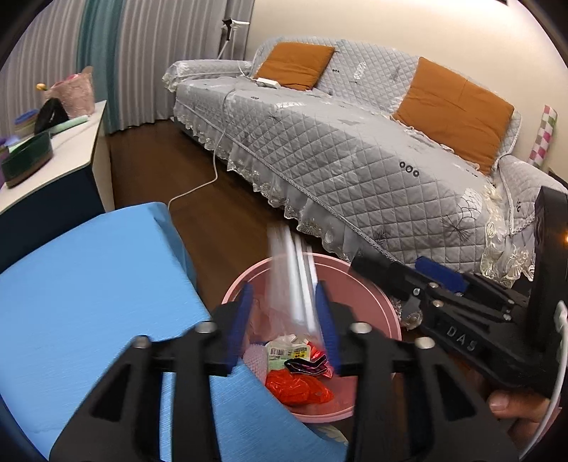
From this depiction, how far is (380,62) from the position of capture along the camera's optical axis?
0.83 meters

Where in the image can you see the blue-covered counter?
(92, 284)

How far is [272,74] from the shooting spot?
45.23 inches

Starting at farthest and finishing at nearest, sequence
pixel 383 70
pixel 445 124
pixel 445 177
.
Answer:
1. pixel 383 70
2. pixel 445 124
3. pixel 445 177

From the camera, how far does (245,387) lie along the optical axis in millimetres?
160

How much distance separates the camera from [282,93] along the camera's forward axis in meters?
0.83

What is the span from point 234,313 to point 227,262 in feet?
1.95

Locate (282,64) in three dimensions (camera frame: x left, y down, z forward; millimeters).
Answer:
(14, -1081, 1119)

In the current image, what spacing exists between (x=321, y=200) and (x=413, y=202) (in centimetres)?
26.8

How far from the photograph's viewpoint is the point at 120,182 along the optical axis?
0.89 meters

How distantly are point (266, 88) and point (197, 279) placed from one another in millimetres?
1010

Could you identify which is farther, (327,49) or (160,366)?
(327,49)

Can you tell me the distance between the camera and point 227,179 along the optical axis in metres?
1.01

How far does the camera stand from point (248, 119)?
71.2cm

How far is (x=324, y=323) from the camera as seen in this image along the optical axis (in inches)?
3.51

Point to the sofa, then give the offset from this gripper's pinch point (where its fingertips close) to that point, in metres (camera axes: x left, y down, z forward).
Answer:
(355, 160), offset (-0.168, -0.204, 0.348)

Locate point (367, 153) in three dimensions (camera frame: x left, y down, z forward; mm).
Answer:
(-190, -179, 452)

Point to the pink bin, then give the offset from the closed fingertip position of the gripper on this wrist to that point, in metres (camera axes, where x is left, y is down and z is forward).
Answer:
(387, 306), offset (-0.154, 0.077, 0.159)

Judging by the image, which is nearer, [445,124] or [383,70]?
[445,124]

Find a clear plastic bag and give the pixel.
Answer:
(295,280)

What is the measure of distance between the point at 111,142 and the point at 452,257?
2155mm
